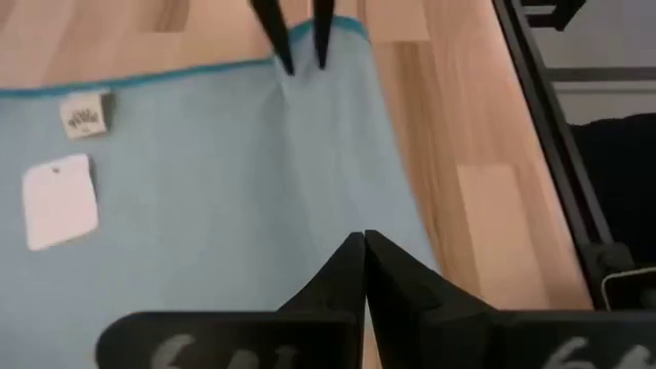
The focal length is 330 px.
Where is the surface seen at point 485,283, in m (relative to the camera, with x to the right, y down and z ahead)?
(0.078, 0.048, 0.166)

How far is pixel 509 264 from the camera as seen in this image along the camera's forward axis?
0.170 metres

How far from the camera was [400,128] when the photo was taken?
8.06 inches

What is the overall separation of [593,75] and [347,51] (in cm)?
143.7

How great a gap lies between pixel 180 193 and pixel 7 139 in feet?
0.387

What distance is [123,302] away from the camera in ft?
0.530

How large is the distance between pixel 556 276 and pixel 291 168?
0.151 metres

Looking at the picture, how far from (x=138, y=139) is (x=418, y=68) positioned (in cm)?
18.6

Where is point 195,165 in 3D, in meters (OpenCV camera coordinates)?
(-0.079, -0.013, 0.193)

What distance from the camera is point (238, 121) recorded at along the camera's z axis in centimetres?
20.6

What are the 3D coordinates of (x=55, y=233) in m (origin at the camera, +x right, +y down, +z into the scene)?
(-0.147, 0.024, 0.176)

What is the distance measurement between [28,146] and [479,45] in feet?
0.987

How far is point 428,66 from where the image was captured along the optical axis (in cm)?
22.6

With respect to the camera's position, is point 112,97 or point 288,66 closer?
point 288,66

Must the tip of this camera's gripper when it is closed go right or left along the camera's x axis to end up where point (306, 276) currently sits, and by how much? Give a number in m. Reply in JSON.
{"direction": "left", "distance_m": 0.022}

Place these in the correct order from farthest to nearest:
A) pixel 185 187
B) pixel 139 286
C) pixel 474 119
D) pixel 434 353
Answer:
pixel 474 119
pixel 185 187
pixel 139 286
pixel 434 353

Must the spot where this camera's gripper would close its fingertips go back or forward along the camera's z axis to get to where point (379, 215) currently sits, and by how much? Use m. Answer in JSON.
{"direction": "forward", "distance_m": 0.071}

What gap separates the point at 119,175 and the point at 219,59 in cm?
10.0

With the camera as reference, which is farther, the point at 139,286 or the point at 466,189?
the point at 466,189

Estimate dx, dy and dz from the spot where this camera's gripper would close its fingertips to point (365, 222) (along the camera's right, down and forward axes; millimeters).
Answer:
(8, 0, 70)

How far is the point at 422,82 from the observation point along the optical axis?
22.0cm

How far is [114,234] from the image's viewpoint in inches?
6.92

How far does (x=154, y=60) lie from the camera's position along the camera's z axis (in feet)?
0.745

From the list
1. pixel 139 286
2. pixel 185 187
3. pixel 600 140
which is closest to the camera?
pixel 139 286

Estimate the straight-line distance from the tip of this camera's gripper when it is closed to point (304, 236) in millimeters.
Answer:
71

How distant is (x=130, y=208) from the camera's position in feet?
0.597

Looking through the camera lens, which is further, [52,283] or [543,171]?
[543,171]
